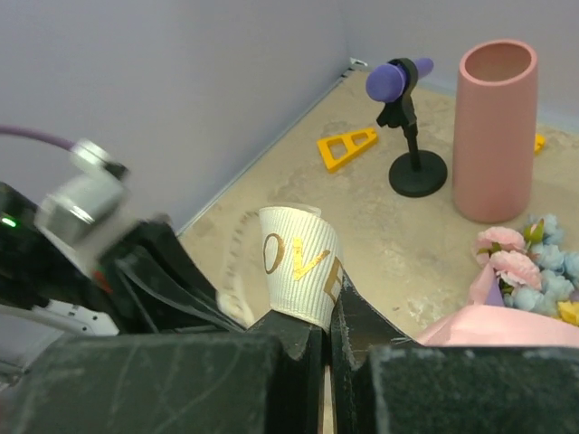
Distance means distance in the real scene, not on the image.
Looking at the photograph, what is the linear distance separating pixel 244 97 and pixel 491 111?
22.71 inches

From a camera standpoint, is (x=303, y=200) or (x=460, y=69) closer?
(x=460, y=69)

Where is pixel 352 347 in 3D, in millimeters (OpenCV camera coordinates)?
(11, 24, 70)

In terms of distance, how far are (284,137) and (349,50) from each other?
318 mm

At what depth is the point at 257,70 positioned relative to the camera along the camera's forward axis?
887mm

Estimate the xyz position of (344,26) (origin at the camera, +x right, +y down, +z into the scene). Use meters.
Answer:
(0.139, -0.480, 0.983)

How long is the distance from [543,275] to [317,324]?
535 millimetres

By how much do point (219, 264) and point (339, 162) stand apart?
0.318 metres

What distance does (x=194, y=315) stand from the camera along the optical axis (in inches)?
12.22

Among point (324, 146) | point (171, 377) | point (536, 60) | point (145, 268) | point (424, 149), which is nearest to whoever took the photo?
point (171, 377)

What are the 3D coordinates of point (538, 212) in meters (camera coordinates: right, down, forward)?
(0.410, -0.009, 0.604)

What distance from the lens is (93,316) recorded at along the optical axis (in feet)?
1.856

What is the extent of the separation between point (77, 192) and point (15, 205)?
7.9 centimetres

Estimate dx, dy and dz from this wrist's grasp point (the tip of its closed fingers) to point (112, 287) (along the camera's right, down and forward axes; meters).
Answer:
(-0.141, 0.023, 0.150)

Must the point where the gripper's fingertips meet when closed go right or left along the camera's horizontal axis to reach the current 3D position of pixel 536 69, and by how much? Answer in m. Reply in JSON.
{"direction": "right", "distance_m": 0.272}

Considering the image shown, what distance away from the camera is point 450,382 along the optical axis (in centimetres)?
3.0

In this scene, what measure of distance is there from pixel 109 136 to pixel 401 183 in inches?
21.36

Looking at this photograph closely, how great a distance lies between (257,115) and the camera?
36.98 inches

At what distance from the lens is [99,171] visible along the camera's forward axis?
273mm

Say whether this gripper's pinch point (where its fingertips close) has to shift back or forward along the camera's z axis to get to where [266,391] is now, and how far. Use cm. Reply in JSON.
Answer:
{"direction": "back", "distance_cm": 11.4}

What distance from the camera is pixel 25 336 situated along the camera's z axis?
2.649 feet

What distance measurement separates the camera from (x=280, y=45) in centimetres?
89.7

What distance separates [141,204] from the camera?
849 millimetres

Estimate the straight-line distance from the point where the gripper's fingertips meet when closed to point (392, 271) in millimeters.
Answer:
524

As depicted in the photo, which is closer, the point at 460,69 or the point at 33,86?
the point at 460,69

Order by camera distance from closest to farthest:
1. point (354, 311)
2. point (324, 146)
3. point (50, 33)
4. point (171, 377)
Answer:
point (171, 377), point (354, 311), point (50, 33), point (324, 146)
